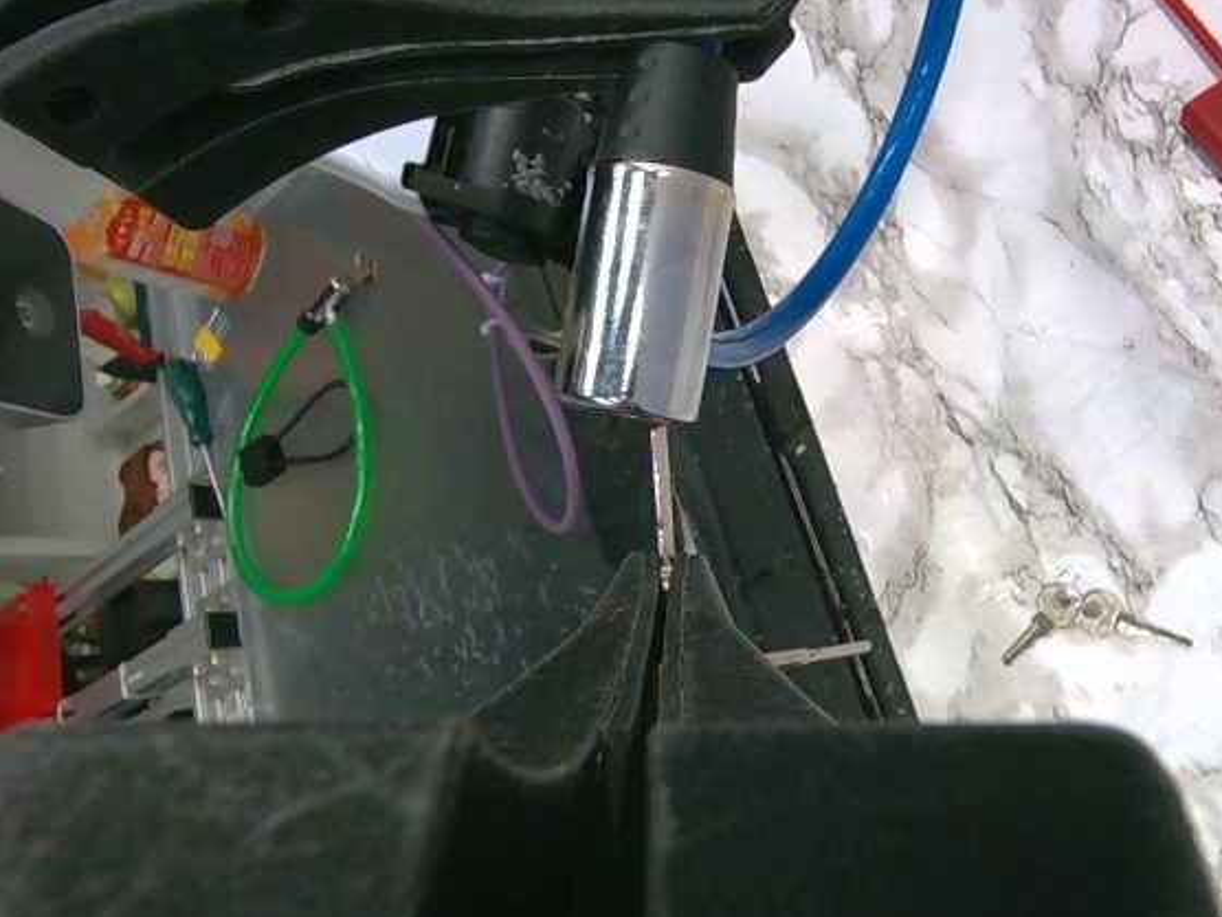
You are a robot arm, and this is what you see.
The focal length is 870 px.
Which is nearer to us in this shot, the chrome cylinder or the key at pixel 1060,601?
Answer: chrome cylinder
Measure the width of the chrome cylinder from the image. [centimeters] Digits only.
Answer: 2.3
What's the spatial distance between the key at pixel 1060,601 and the chrome cylinder at pixel 649,260 in centimeters? Digits only.
Answer: 30.5
